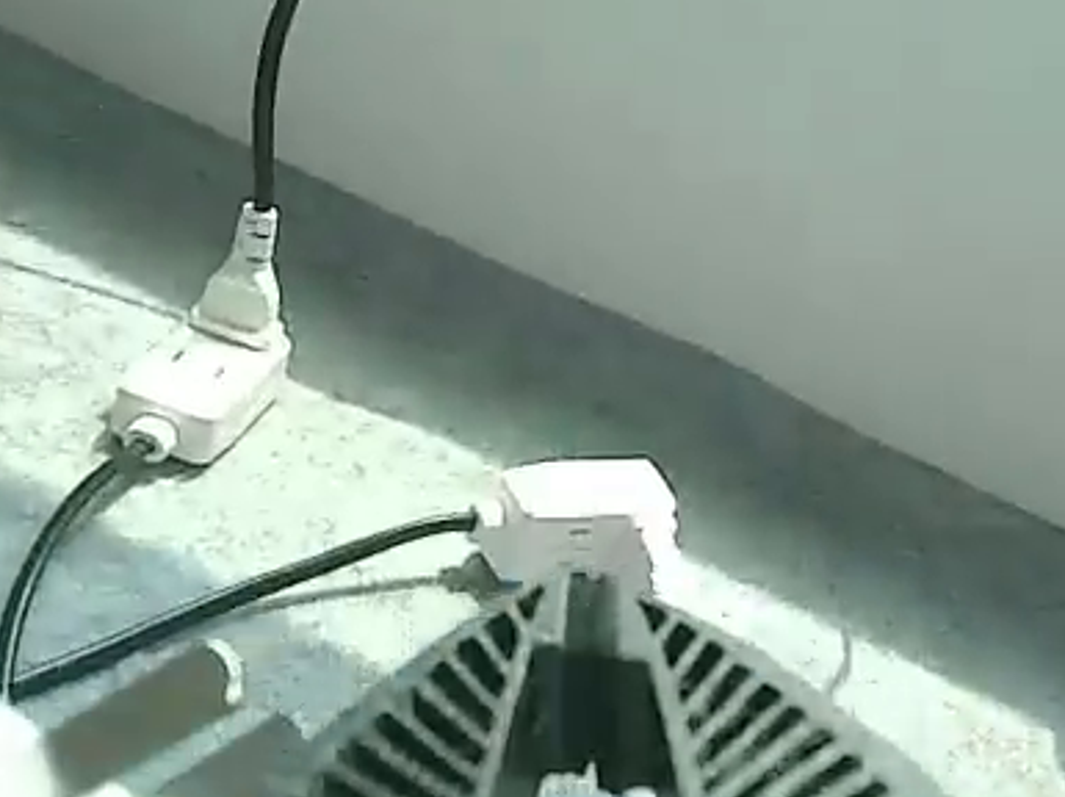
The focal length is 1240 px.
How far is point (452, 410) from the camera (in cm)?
39.1
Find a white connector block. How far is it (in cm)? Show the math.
Pixel: (189, 399)
Edge pixels: (164, 347), (245, 427)
Size in pixels = √((245 - 164)² + (427 - 347)²) = 114 px
True size ≈ 3.0 cm
Depth = focal length · true size / size in pixels = 1240 · 3.0 / 114 = 32.6 cm
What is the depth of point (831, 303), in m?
0.454
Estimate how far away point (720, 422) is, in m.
0.444
